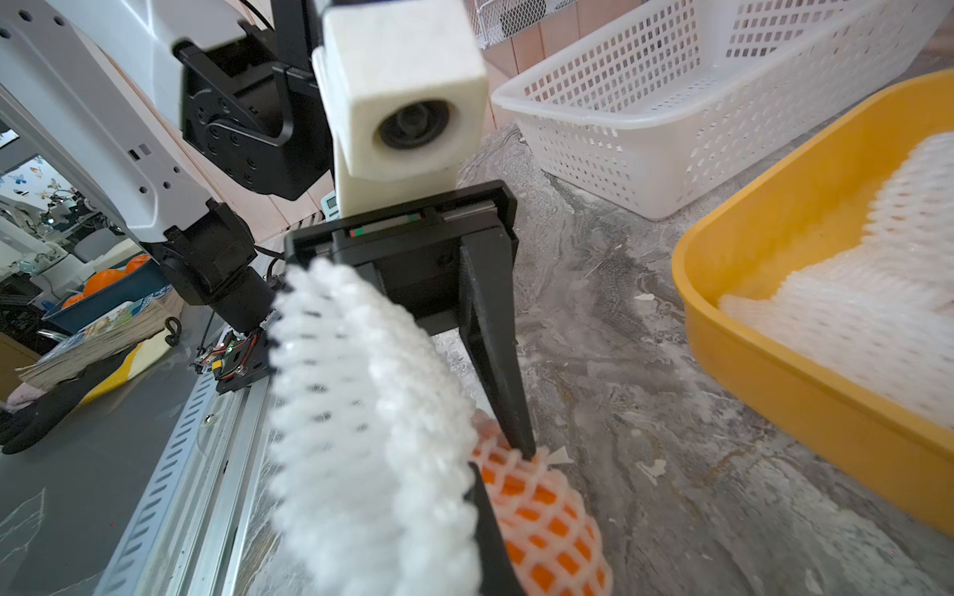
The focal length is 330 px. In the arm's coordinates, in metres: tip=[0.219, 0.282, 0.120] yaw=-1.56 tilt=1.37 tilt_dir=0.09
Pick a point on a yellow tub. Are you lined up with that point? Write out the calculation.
Yellow tub: pixel (775, 402)
Going straight down, the gripper lands at: (541, 585)
Gap right in the picture ≈ 0.123 m
Gap up in the picture ≈ 0.048 m
Picture right, in the arm's axes = (cos(yaw), sin(yaw)) = (cos(-1.56), sin(-1.56)) = (0.011, -1.000)
Picture up, in the arm's axes = (-sin(yaw), cos(yaw)) = (1.000, 0.011)
Move = gap right × picture right + gap up × picture up = 0.123 × (0.011, -1.000) + 0.048 × (1.000, 0.011) = (0.049, -0.122) m
Target = tip + move = (0.219, 0.282) + (0.049, -0.122) = (0.268, 0.160) m
Length of the move = √(0.049² + (-0.122)²) = 0.131 m
Lined up (within 0.02 m)? 0.131 ≥ 0.02, so no
